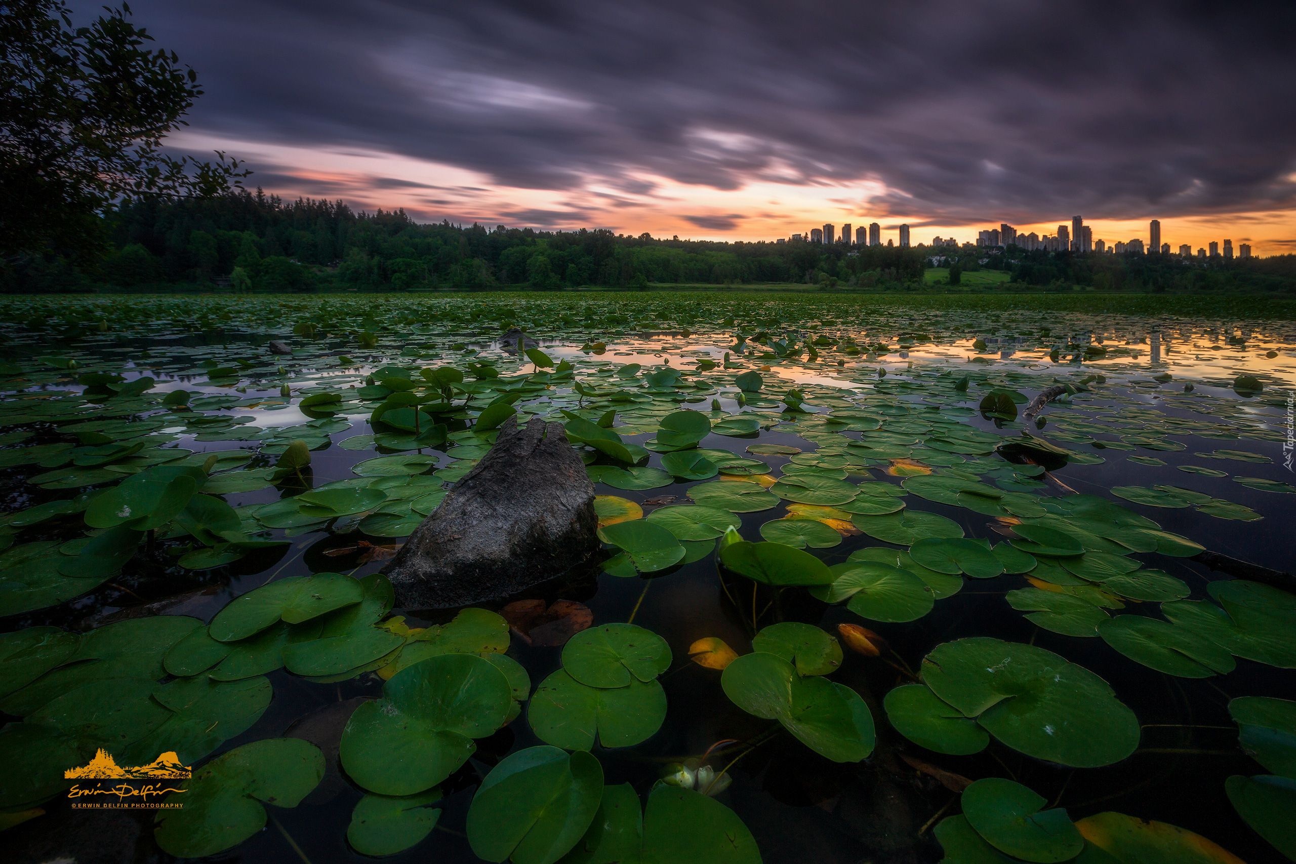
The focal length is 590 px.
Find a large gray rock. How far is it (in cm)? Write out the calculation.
Position in the image: (502, 524)
Opposite edges: (398, 604), (579, 460)
Apparent size = √((579 − 398)² + (604 − 460)²) = 231 px
Actual size ≈ 46.7 cm
Distance = focal length × actual size ÷ apparent size = 590 × 46.7 ÷ 231 = 119.3 cm
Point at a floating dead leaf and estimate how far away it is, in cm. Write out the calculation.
Position in the image: (547, 620)
Opposite edges: (504, 619), (593, 622)
Apparent size = √((593 − 504)² + (622 − 619)²) = 89 px
Actual size ≈ 15.6 cm
Distance = focal length × actual size ÷ apparent size = 590 × 15.6 ÷ 89 = 103.4 cm
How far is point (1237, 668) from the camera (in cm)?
91.0
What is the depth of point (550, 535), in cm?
120.6
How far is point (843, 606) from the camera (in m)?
1.081
